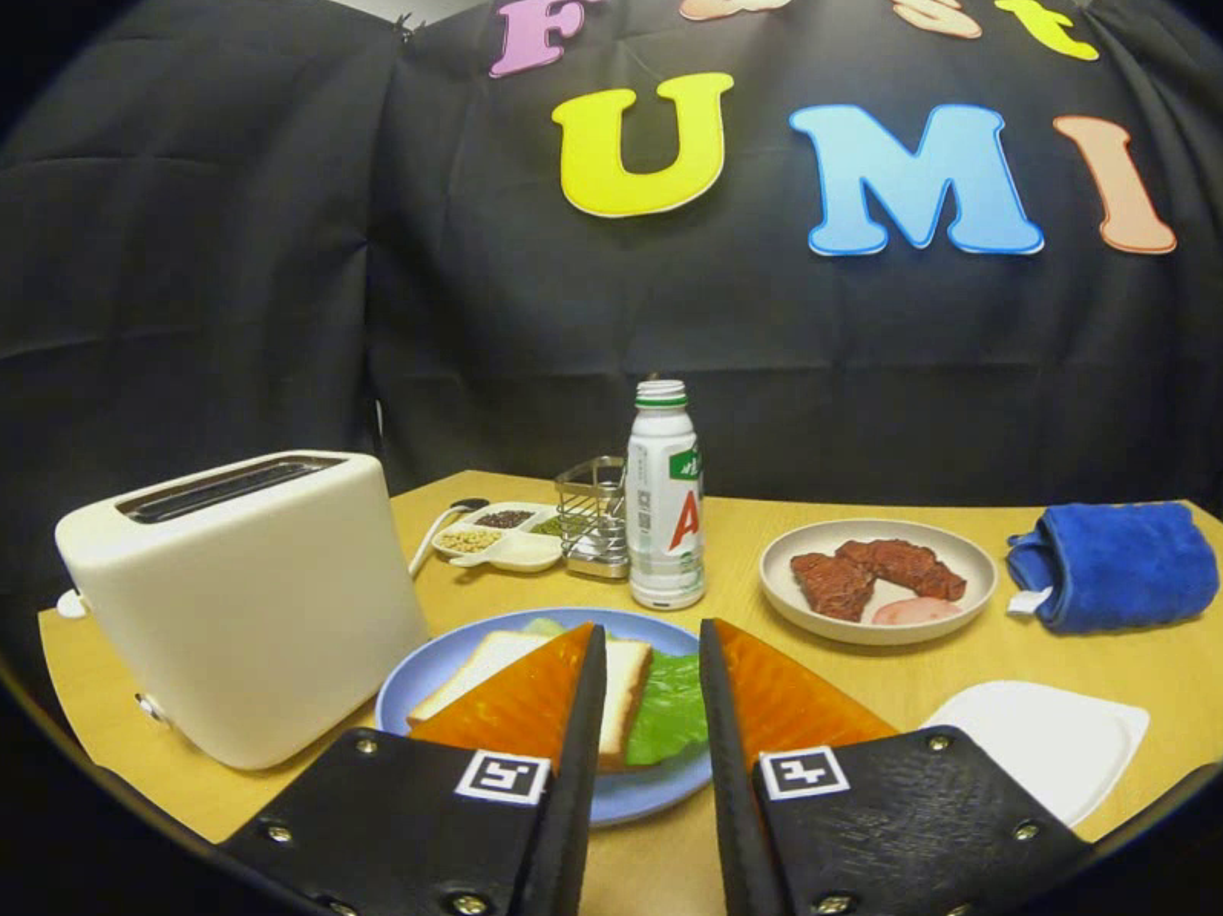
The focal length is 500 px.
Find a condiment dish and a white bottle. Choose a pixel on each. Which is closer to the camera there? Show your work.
Condiment dish: at (498, 533), depth ≈ 51.1 cm
White bottle: at (665, 495), depth ≈ 36.6 cm
Depths: 36.6 < 51.1
Closer to the camera: white bottle
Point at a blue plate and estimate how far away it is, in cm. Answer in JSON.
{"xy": [394, 705], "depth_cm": 20.4}
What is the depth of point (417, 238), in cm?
80.1
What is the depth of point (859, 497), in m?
0.65
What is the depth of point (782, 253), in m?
0.64
